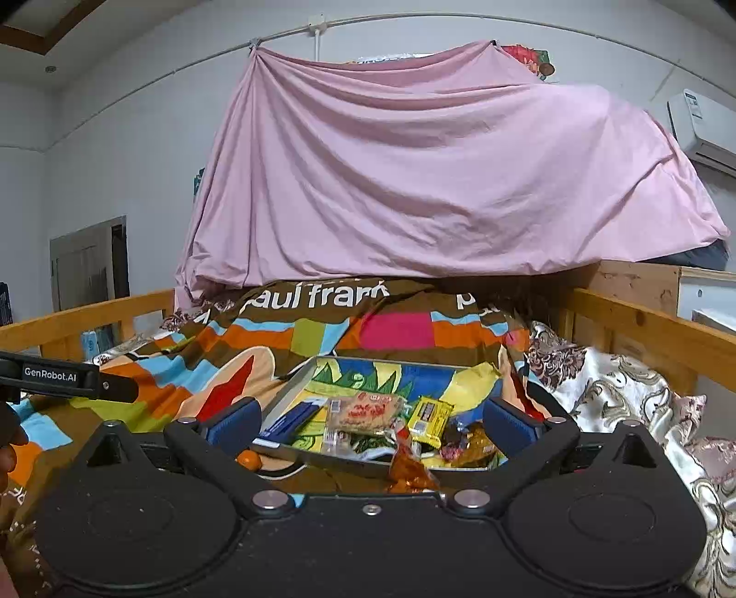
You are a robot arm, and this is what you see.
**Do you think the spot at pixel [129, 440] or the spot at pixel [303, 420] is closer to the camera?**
spot at pixel [129, 440]

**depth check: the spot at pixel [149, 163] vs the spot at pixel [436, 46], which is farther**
spot at pixel [149, 163]

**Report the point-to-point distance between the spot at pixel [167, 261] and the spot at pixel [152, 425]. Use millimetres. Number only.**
1085

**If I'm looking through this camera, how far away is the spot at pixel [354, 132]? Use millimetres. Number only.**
859

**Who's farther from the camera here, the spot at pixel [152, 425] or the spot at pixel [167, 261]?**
spot at pixel [167, 261]

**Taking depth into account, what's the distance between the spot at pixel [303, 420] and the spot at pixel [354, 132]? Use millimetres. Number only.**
765

